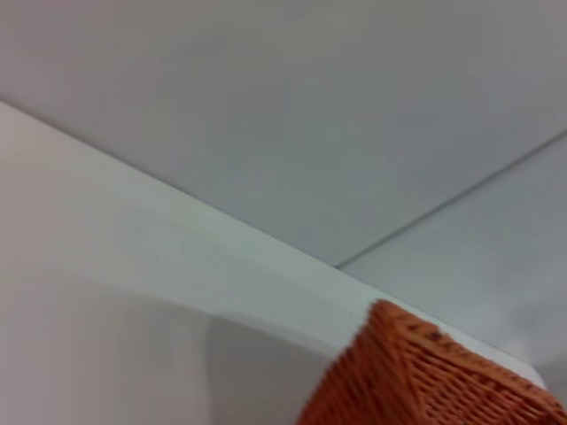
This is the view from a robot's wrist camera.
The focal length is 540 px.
proximity winner point (17, 298) vs point (163, 57): Point (17, 298).
distance between point (163, 57) and point (431, 316): 46.2 centimetres.
point (122, 63) vs point (431, 316) nearer: Point (122, 63).
point (288, 248) camera range: 42.4 centimetres.
larger camera distance point (498, 199) or point (285, 84): Point (498, 199).
distance between point (288, 248) and point (285, 84): 15.9 centimetres.
